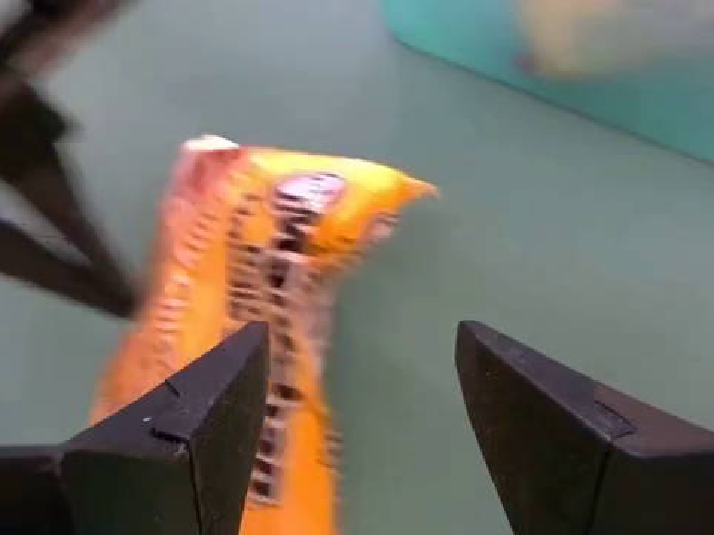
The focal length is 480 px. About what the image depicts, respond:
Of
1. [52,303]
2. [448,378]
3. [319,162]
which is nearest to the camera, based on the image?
[319,162]

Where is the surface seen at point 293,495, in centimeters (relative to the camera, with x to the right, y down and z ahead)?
(-1.7, 6.0, 12.5)

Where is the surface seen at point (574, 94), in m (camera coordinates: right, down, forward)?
(0.077, -0.061, 0.174)

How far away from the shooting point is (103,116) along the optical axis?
0.27 metres

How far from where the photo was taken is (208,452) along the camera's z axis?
6.4cm

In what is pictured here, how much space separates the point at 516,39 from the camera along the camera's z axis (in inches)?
6.55

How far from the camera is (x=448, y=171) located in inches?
7.50

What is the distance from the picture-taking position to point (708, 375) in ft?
0.47

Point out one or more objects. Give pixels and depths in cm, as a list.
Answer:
- packet (255, 283): 13.4 cm

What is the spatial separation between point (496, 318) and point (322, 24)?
168mm

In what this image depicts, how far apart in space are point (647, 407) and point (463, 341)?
0.04 meters

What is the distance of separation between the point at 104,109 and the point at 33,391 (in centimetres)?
15.7

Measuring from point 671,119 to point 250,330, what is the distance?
14.6 cm

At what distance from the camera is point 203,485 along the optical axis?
0.06 meters

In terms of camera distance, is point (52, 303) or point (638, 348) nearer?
point (638, 348)

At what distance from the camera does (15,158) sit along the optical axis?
0.469 ft

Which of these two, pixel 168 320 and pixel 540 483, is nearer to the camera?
pixel 540 483

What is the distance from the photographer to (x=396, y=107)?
208mm
